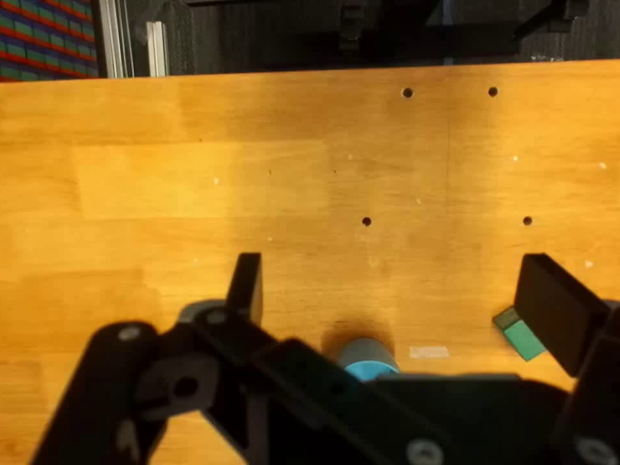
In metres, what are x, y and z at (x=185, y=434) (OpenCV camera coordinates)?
(-0.142, 0.230, 0.539)

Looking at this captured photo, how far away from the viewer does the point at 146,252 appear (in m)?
0.51

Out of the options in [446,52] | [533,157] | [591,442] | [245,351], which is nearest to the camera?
[591,442]

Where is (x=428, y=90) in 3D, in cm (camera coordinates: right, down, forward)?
(11.6, -14.0, 46.7)

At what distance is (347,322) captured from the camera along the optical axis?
504mm

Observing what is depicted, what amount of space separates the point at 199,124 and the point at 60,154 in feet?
0.52

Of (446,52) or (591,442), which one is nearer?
(591,442)

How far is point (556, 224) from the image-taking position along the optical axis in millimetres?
470

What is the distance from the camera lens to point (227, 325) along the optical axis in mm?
111

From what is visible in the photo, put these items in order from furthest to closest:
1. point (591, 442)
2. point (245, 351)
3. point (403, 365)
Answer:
1. point (403, 365)
2. point (245, 351)
3. point (591, 442)

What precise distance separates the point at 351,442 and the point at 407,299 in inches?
17.14

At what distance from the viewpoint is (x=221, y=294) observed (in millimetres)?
512

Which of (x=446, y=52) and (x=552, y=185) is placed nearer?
(x=552, y=185)

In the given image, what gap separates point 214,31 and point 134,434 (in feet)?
4.31

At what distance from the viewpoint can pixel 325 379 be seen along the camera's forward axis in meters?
0.09

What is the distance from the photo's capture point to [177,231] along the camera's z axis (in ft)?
1.66

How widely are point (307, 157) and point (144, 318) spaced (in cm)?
25.4

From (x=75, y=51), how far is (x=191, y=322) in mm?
1251

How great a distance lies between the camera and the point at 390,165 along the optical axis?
1.561ft

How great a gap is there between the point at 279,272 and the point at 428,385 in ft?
1.34

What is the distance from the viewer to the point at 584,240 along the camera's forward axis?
46.8cm

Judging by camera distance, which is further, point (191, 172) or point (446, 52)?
point (446, 52)

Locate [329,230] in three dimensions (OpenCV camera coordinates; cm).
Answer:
(2.0, -0.2, 49.1)
